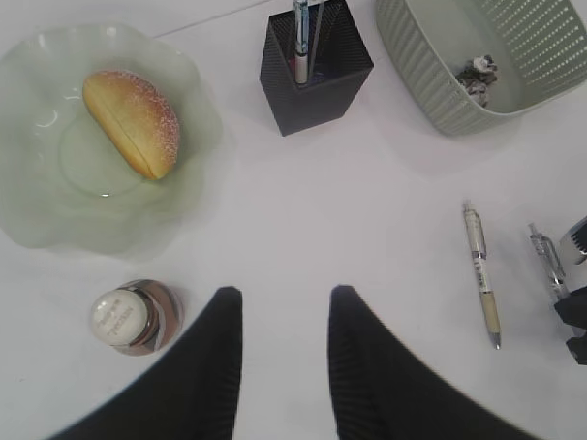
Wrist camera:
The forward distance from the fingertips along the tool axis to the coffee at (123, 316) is 14 centimetres.
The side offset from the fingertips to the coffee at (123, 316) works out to 9 centimetres to the left.
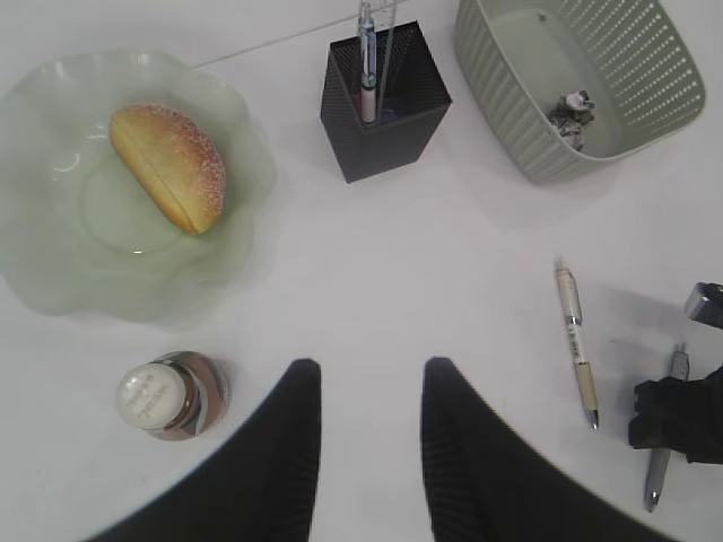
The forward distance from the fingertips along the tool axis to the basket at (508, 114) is 38 centimetres.
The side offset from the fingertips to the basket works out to 12 centimetres to the right.
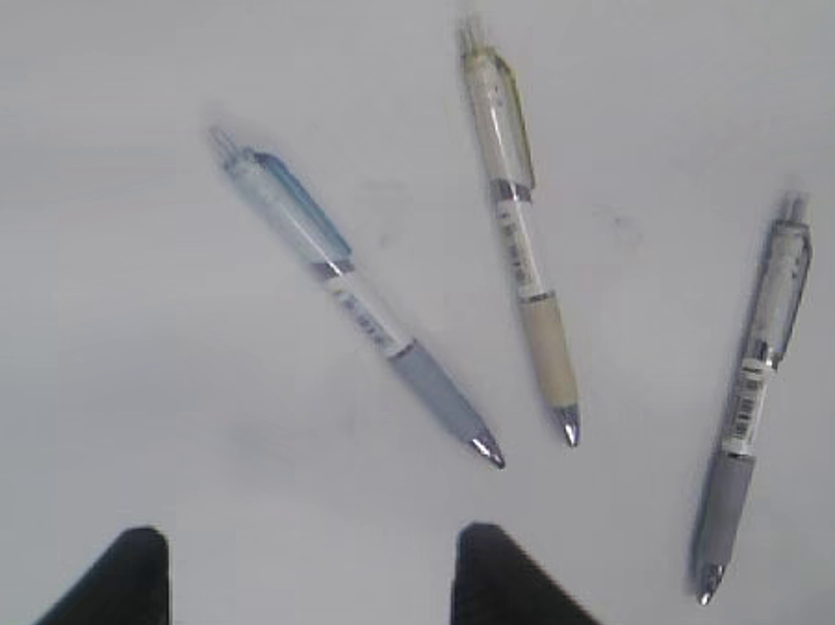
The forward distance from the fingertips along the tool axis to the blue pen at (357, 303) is 18 centimetres.
